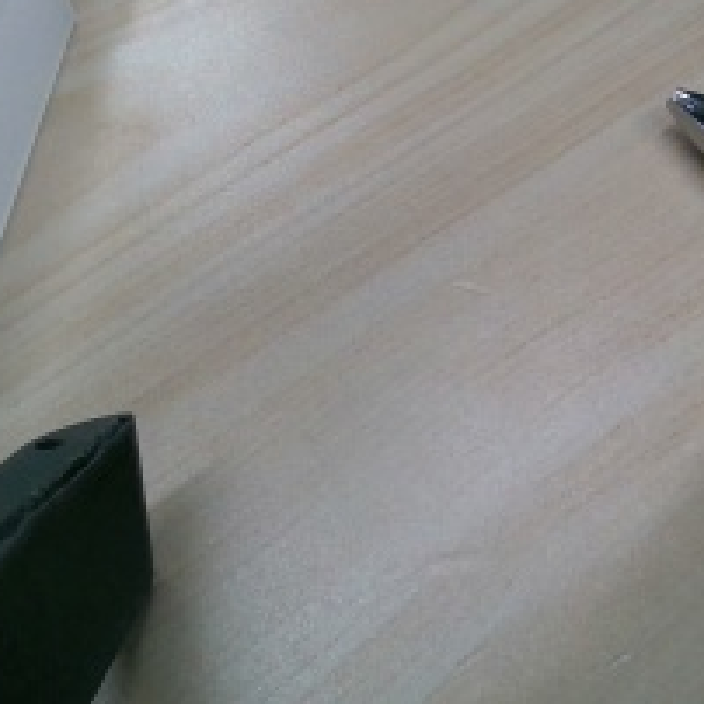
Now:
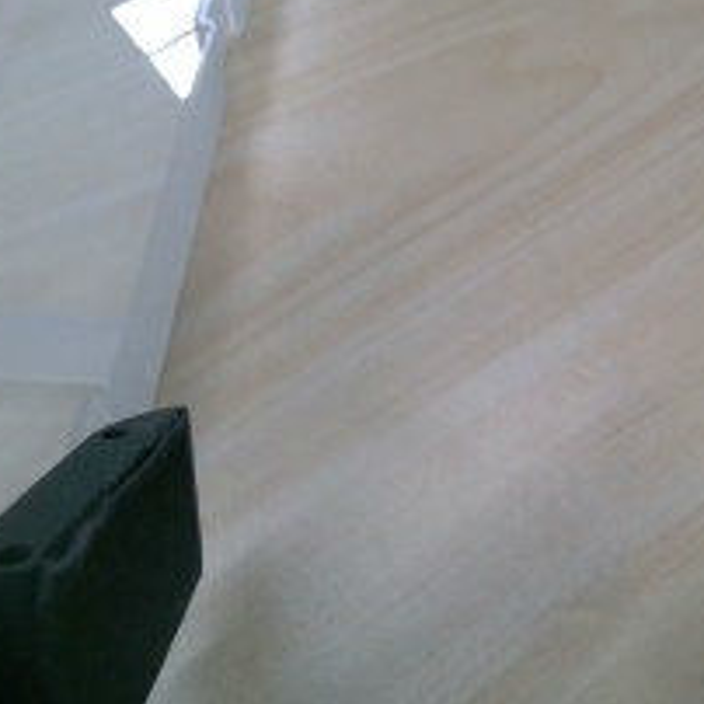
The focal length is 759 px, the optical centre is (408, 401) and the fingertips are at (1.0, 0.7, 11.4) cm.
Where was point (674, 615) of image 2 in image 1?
[578, 559]
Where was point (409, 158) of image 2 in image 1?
[281, 68]
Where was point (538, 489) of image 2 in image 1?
[418, 422]
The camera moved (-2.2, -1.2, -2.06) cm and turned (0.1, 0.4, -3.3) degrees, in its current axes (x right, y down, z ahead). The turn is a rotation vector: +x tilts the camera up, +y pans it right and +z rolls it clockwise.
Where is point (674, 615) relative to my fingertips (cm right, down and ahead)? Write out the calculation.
In image 1: (578, 559)
Lens distortion: small
Corrected for the turn = (578, 559) rotated by (-0.1, -0.4, 3.3) degrees = (563, 570)
Shift in x = 563 - 674 = -111 px
Pixels from centre = 563 - 408 = 155 px
Depth = (focal length * move right - pixels from centre * move ahead) / shift = (759 * (-2.2) - 155 * (-2.06)) / (-111) = (-1669.8 - (-319.3)) / (-111) = -1350.5 / (-111) = 12.2 cm
Right of the camera = (x - centre x) * depth / focal length = (674 - 408) * 12.2 / 759 = 4.3 cm
Down from the camera = (y - centre y) * depth / focal length = (615 - 401) * 12.2 / 759 = 3.4 cm
Offset = (right, down, depth) - fingertips = (4.3, 3.4, 12.2) - (1.0, 0.7, 11.4) = (3.3, 2.7, 0.8) cm
Between the fingers? no
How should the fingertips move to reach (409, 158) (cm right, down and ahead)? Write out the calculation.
In image 1: (281, 68)
Lens distortion: small
Corrected for the turn = (281, 68) rotated by (-0.1, -0.4, 3.3) degrees = (295, 62)
Shift in x = 295 - 409 = -114 px
Pixels from centre = 295 - 408 = -113 px
Depth = (focal length * move right - pixels from centre * move ahead) / shift = (759 * (-2.2) - (-113) * (-2.06)) / (-114) = (-1669.8 - 232.78) / (-114) = -1902.58 / (-114) = 16.7 cm
Right of the camera = (x - centre x) * depth / focal length = (409 - 408) * 16.7 / 759 = 0.0 cm
Down from the camera = (y - centre y) * depth / focal length = (158 - 401) * 16.7 / 759 = -5.3 cm
Offset = (right, down, depth) - fingertips = (0.0, -5.3, 16.7) - (1.0, 0.7, 11.4) = (-1.0, -6.0, 5.3) cm
Between the fingers? no
